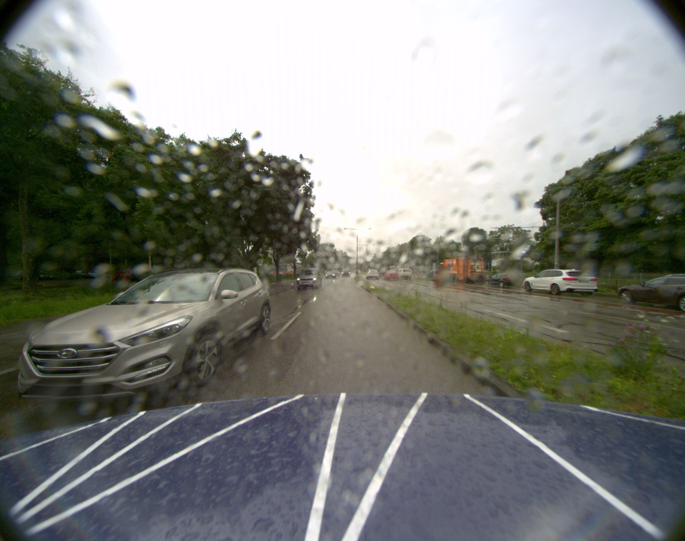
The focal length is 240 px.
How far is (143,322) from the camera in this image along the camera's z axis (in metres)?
3.21

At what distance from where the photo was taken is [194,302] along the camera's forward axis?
4.22 m

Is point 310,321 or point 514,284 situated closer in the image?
point 310,321

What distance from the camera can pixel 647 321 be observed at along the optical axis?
7914mm

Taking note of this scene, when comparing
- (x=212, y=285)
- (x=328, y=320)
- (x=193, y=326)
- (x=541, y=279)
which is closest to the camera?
(x=193, y=326)

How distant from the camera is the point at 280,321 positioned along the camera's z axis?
310 inches

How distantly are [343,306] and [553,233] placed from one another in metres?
37.1

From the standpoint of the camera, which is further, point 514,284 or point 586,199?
point 586,199

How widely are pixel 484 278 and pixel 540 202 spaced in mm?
20507

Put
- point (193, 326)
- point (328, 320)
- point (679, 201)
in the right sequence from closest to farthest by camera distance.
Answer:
point (193, 326), point (328, 320), point (679, 201)

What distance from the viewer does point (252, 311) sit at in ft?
17.0

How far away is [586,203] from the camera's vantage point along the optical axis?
3006 centimetres

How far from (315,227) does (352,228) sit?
58.9 feet

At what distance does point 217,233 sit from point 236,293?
49.0 feet

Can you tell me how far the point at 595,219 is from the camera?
94.5 ft

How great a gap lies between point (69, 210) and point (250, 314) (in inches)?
722

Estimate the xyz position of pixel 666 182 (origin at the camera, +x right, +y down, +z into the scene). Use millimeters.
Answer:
(28563, -8054, 21309)

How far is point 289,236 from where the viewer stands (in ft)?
120

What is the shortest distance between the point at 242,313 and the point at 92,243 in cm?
1688

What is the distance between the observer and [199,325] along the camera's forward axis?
129 inches

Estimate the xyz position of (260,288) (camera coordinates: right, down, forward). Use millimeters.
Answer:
(-2183, 412, 6308)

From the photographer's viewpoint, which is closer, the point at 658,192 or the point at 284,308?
the point at 284,308

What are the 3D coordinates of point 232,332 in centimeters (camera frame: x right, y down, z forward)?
(-194, 104, 421)
